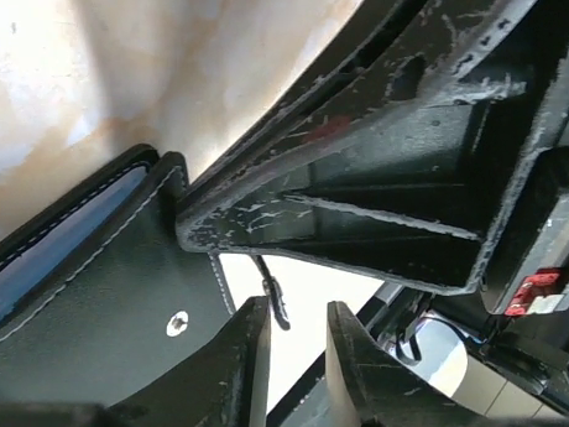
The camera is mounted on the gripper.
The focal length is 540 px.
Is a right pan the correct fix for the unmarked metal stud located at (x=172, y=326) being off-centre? no
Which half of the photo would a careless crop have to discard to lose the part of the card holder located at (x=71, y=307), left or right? left
